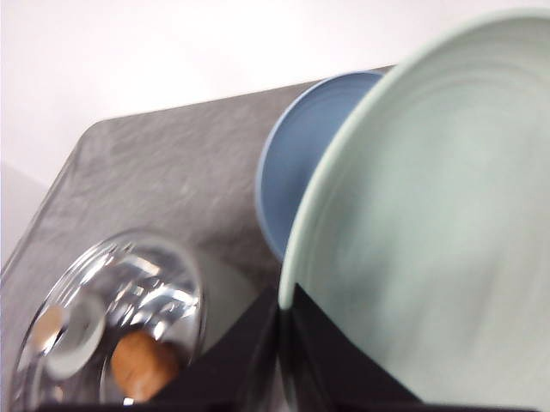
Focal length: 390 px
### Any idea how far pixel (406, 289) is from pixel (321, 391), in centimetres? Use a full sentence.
Between pixel (406, 289) and pixel (321, 391), the distance is 10.3 centimetres.

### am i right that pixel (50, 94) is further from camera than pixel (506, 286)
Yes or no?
yes

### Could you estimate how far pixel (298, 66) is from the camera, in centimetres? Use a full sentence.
From the viewpoint of this photo, pixel (298, 66) is 61.9 centimetres away.

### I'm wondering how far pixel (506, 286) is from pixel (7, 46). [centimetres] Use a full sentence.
Pixel (7, 46) and pixel (506, 286) sit about 97.0 centimetres from each other.

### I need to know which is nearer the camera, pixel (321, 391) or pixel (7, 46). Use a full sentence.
The nearer to the camera, of pixel (321, 391) and pixel (7, 46), is pixel (321, 391).

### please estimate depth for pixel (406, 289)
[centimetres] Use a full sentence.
Looking through the camera, pixel (406, 289) is about 16.0 centimetres away.

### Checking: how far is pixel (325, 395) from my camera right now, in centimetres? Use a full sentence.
Relative to the camera, pixel (325, 395) sits at a depth of 6.5 centimetres.

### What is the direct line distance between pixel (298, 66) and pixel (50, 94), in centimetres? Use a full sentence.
Between pixel (298, 66) and pixel (50, 94), the distance is 63.7 centimetres.

